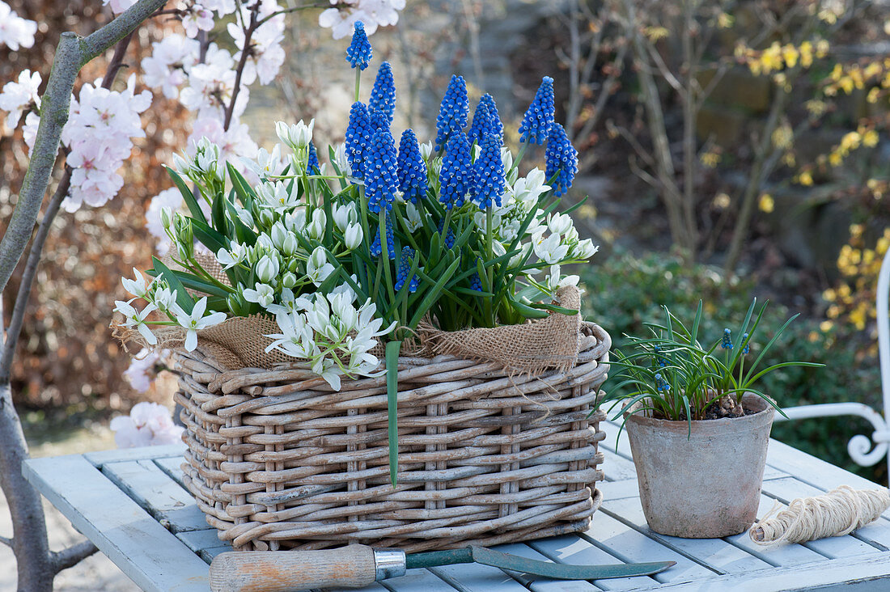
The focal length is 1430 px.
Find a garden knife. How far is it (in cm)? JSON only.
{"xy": [381, 566], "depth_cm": 103.5}
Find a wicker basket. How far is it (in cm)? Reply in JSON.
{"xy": [444, 451], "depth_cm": 107.8}
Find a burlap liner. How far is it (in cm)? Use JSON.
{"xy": [428, 341], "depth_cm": 106.7}
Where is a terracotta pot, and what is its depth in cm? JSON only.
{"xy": [701, 471], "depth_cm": 110.3}
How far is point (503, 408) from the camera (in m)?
1.085
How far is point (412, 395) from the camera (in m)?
1.051
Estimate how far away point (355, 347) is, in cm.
100.4
